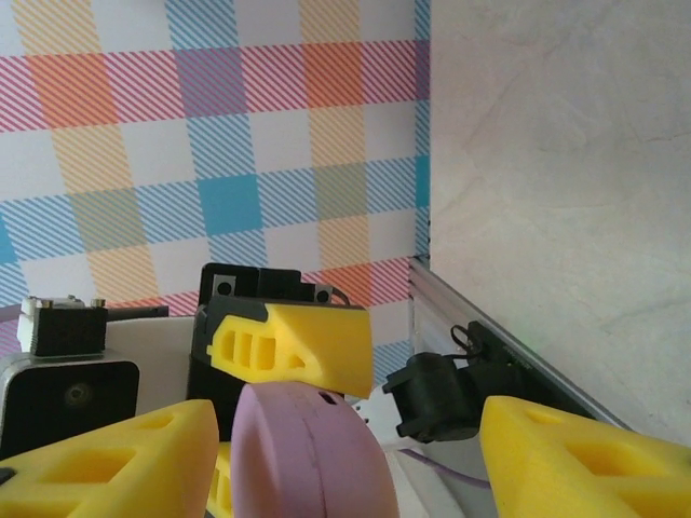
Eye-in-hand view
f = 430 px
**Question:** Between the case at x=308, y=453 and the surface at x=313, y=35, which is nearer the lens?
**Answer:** case at x=308, y=453

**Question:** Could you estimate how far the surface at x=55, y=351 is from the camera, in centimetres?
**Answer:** 14.8

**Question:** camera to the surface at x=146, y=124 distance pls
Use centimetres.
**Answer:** 58.2

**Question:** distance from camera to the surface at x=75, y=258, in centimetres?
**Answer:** 61.6

